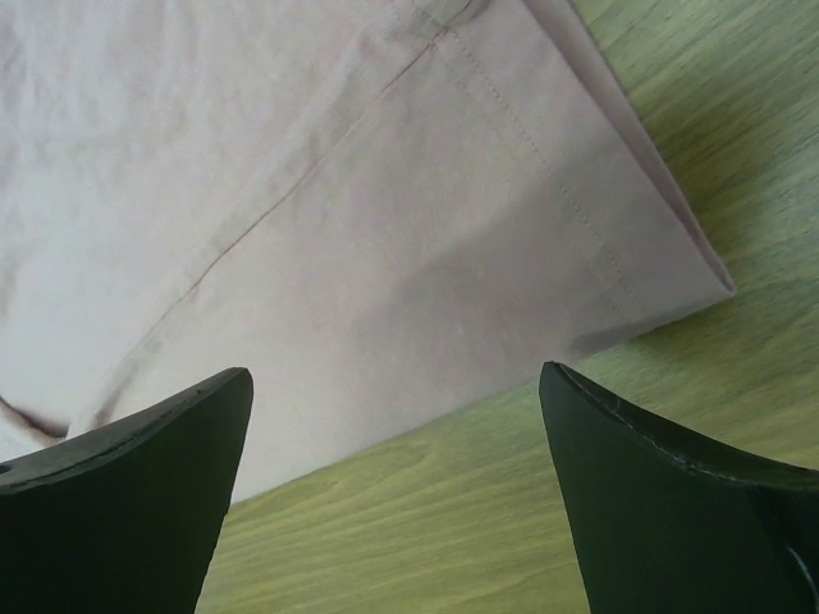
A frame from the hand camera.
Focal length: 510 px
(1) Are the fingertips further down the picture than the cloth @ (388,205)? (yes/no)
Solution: yes
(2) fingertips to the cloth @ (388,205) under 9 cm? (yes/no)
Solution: yes
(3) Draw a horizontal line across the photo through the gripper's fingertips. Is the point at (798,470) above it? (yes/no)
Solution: no
